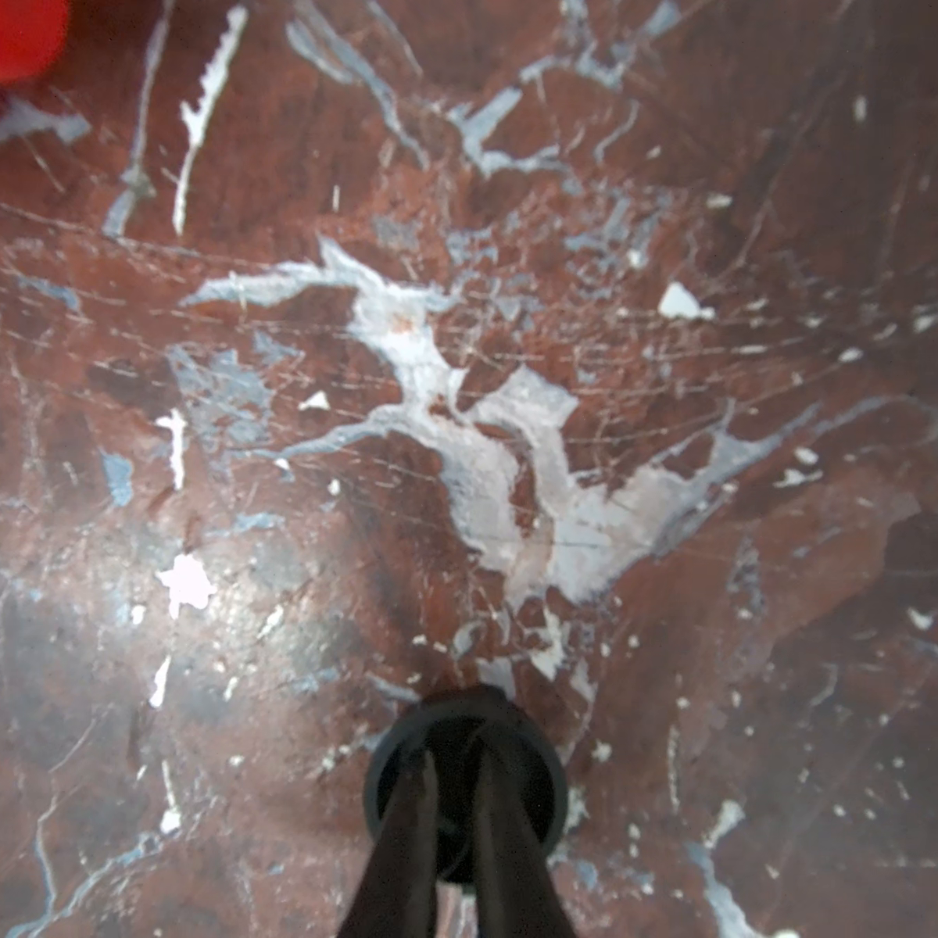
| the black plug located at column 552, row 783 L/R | right |
